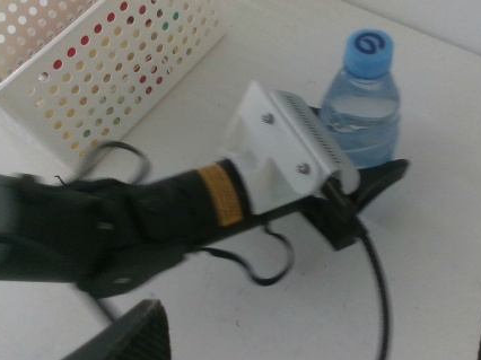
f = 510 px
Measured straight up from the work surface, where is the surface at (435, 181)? 0.000 metres
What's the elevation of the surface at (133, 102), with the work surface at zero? 0.030 metres
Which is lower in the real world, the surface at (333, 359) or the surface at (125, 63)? the surface at (333, 359)
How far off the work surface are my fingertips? 0.286 metres
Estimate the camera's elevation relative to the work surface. 0.406 metres
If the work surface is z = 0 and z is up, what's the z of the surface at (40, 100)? 0.112 metres
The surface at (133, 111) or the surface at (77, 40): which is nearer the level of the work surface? the surface at (133, 111)
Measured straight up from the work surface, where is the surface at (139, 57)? 0.070 metres
